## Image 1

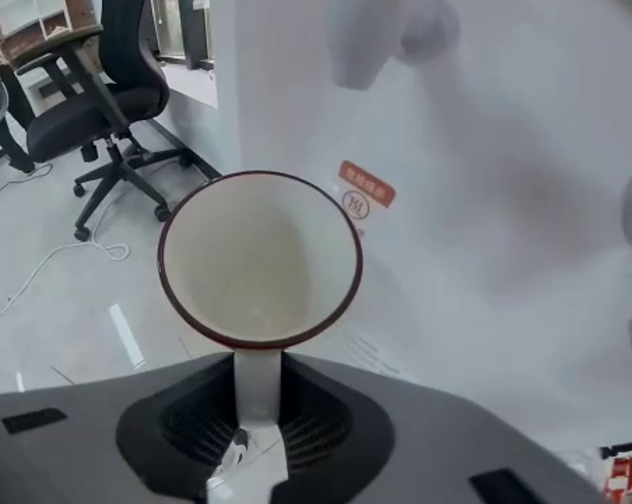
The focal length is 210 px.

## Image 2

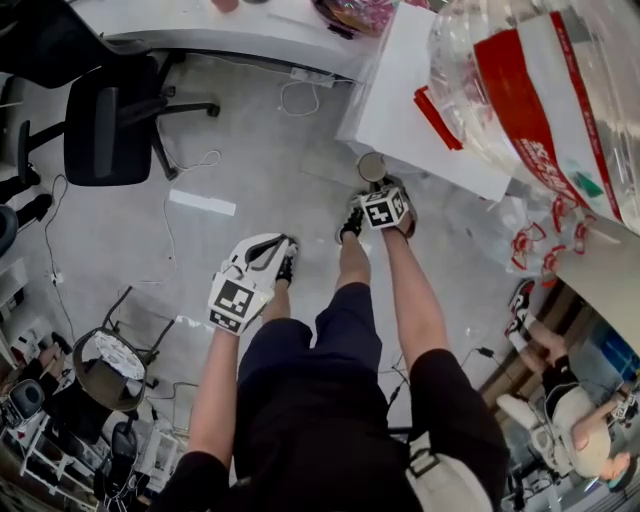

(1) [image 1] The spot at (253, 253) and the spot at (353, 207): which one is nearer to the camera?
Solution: the spot at (253, 253)
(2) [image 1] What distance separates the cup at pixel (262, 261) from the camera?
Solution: approximately 0.099 m
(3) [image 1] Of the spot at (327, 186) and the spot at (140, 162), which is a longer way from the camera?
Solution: the spot at (140, 162)
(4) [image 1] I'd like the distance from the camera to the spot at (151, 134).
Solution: approximately 1.039 m
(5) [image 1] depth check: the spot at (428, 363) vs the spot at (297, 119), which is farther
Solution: the spot at (428, 363)
